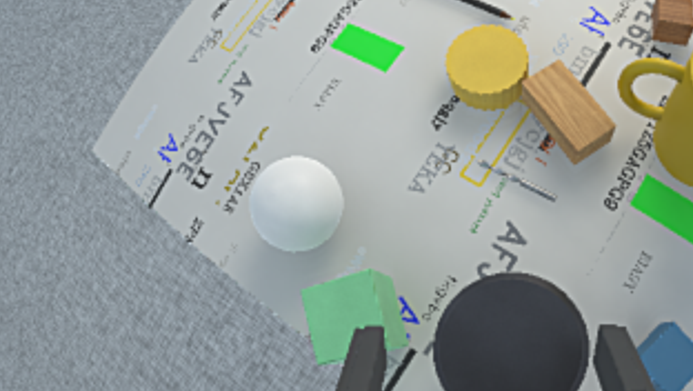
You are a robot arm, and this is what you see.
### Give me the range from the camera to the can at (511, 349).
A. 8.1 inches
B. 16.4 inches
A

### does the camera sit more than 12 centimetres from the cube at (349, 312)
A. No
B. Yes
B

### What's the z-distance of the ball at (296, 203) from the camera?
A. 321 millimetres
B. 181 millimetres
A

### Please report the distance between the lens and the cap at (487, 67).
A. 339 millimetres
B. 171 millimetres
A

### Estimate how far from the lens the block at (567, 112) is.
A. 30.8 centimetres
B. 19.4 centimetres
A

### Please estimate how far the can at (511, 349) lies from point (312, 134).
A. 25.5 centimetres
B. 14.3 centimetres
A

